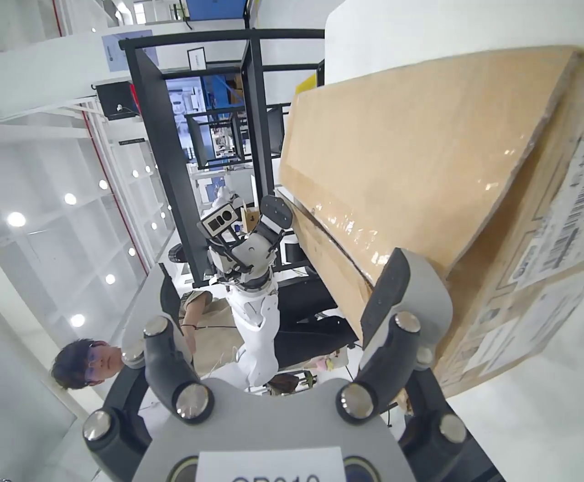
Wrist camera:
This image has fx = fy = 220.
depth of pixel column 443, row 407
I need it in centimeters. A rough figure will do. Number only. -> 7
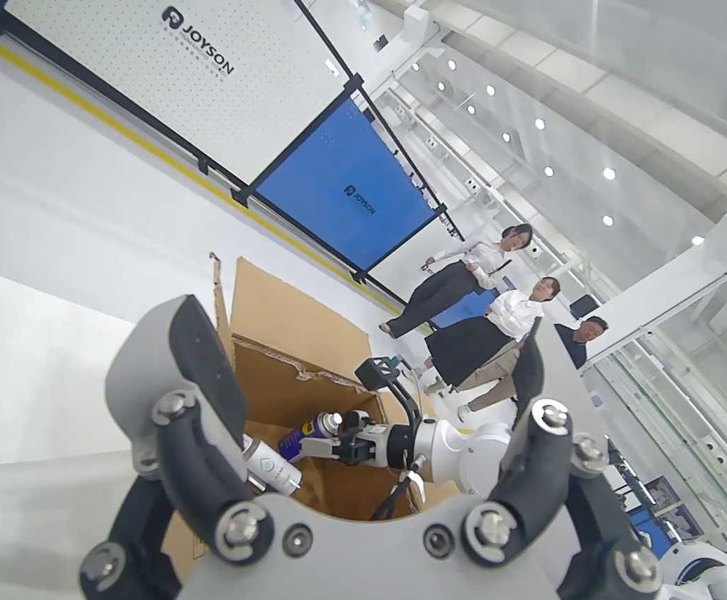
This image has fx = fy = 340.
depth of the box seen at column 290, row 347
I need it in centimeters. A rough figure will do. Number only. -> 45
